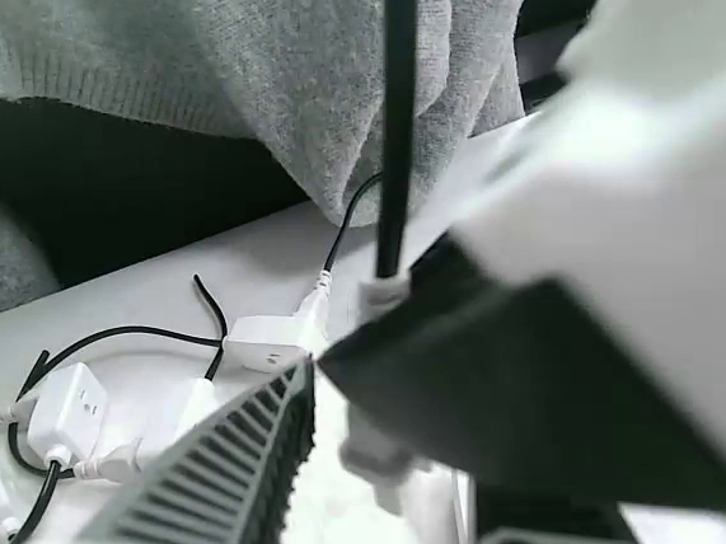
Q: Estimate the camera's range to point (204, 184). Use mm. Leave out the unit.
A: 414
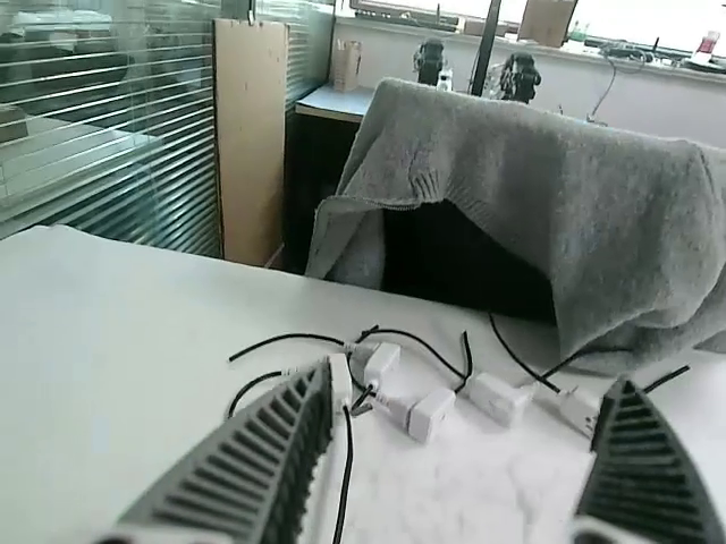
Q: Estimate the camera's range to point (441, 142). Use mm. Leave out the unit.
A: 520
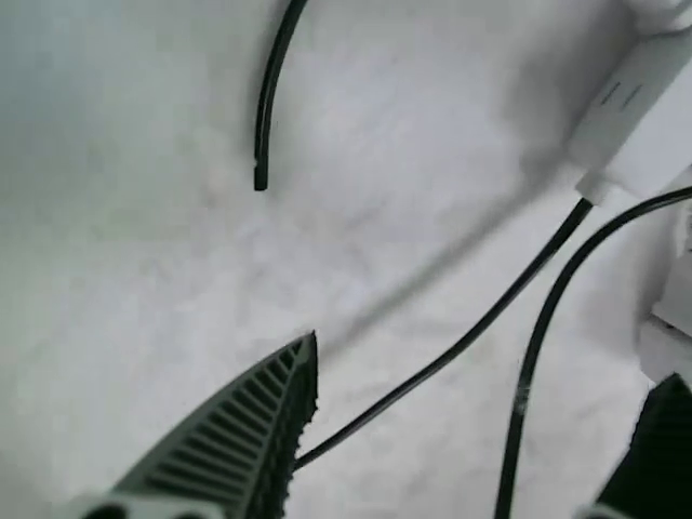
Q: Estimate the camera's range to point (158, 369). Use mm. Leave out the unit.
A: 177
